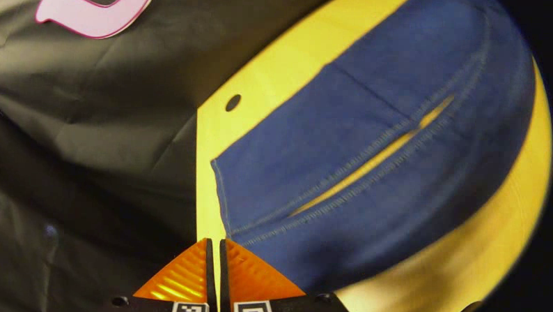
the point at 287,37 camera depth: 0.49 m
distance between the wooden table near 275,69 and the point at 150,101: 0.34 m
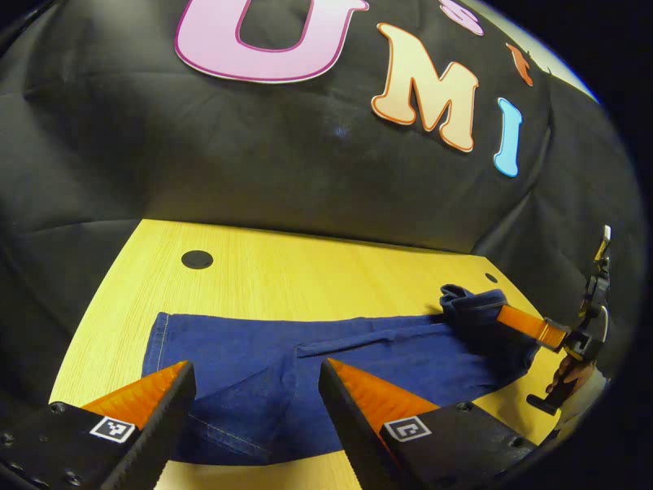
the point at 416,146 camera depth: 0.51 m
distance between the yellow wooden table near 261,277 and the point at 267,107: 0.32 m
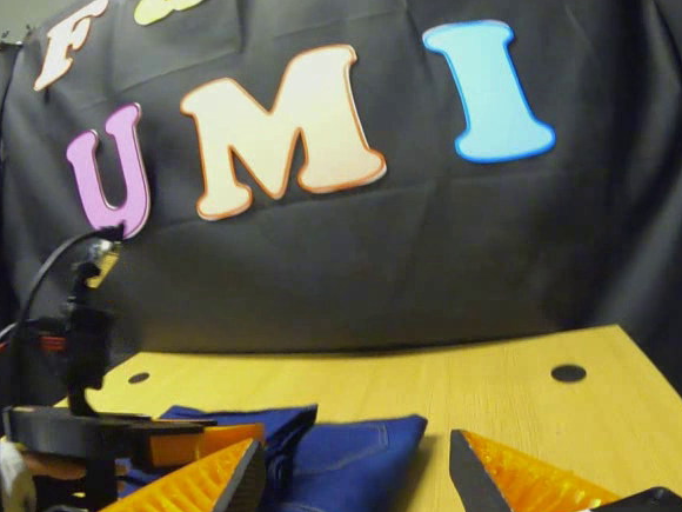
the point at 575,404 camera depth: 0.40 m
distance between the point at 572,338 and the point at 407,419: 0.39 m
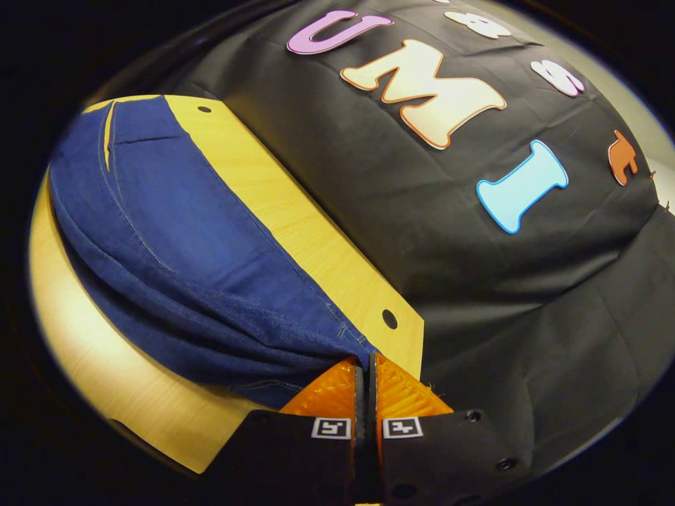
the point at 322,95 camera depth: 0.44 m
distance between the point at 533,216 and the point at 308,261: 0.57 m
